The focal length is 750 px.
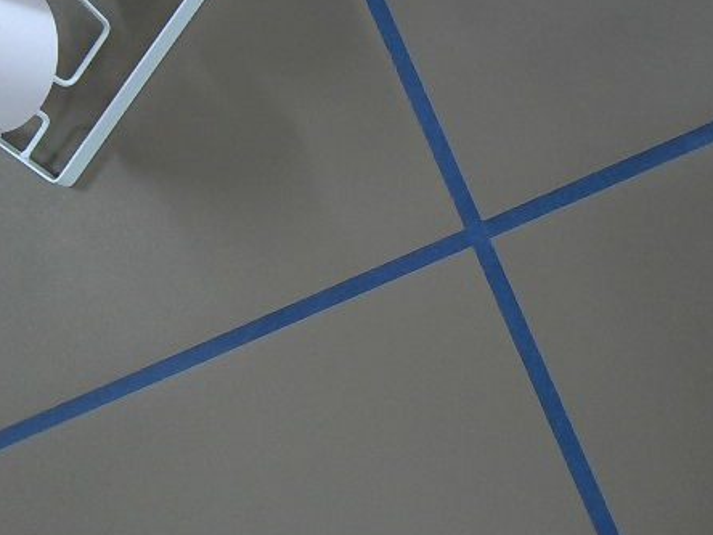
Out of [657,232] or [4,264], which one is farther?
[4,264]

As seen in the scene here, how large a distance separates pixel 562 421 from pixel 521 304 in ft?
0.206

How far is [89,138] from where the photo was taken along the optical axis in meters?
0.433

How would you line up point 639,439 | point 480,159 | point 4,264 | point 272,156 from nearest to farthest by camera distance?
point 639,439 < point 480,159 < point 272,156 < point 4,264

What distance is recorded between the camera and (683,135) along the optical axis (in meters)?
0.373

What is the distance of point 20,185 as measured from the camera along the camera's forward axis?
451 mm

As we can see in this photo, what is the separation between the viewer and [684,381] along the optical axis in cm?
36.5

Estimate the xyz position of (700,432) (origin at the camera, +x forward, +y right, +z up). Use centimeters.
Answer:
(36.2, 17.0, -8.2)

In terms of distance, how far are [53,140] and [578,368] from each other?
323 mm

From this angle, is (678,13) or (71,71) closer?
(678,13)

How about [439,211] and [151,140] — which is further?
[151,140]

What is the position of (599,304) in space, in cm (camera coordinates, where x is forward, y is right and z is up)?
(37.6, 12.5, -1.9)

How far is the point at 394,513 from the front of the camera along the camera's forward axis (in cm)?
39.0

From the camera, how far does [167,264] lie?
1.403 feet

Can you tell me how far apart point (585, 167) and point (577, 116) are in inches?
1.10

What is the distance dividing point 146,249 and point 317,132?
11.7 cm

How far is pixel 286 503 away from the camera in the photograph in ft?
1.322

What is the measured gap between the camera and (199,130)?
0.430m

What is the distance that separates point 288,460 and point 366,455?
0.043 meters

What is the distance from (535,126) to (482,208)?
0.170ft

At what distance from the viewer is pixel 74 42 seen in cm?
44.6

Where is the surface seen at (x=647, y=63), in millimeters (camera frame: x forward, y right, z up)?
(379, 153, 107)

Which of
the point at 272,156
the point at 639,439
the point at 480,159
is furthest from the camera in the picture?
the point at 272,156
